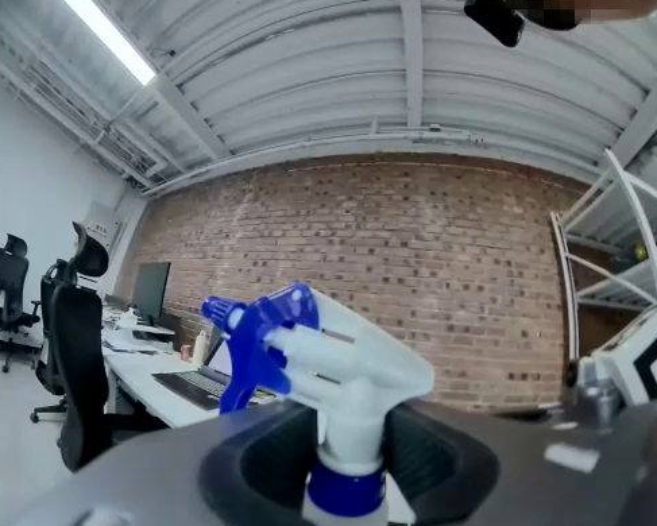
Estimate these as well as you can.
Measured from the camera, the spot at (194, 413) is 0.4 meters away.
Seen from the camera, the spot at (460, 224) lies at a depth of 1.1 meters.
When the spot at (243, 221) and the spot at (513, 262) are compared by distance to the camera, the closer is the spot at (513, 262).
